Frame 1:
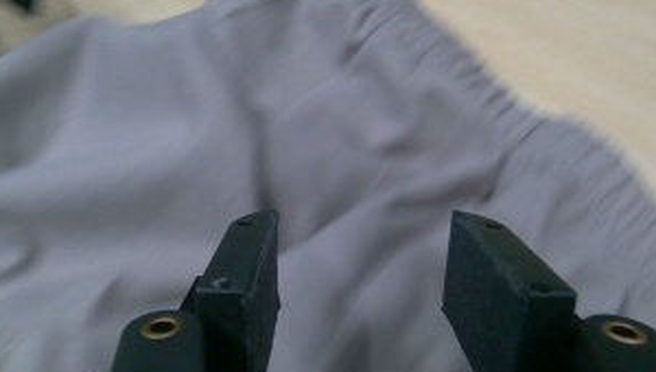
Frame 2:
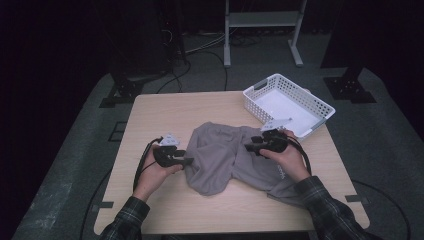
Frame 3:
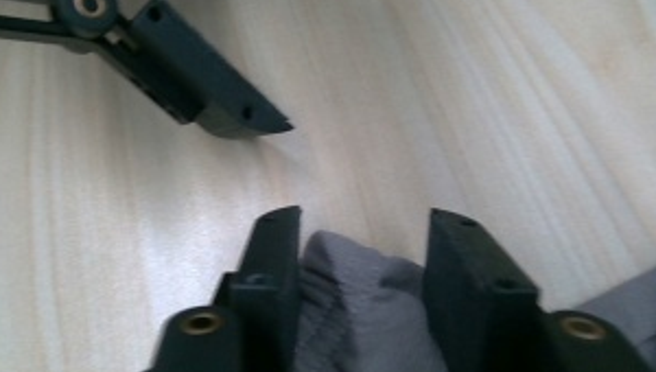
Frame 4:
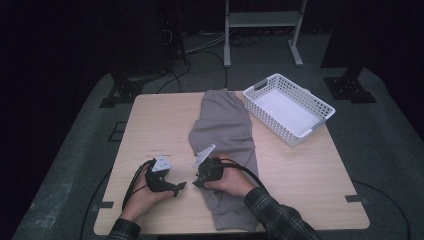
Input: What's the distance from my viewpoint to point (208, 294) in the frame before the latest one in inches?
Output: 4.5 in.
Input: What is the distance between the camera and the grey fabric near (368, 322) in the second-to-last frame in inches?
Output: 3.4 in.
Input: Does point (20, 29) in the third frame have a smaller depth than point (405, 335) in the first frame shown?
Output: Yes.
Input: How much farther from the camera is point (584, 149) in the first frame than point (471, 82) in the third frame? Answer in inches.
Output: 2.9 in.
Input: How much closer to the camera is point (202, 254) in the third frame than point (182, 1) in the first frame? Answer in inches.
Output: 7.3 in.
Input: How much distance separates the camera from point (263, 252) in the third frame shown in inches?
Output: 3.1 in.
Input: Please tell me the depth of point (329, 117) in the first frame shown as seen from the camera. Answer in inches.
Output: 8.6 in.
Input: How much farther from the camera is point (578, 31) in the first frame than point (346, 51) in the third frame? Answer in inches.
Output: 4.7 in.
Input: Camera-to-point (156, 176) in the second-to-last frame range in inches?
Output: 5.0 in.
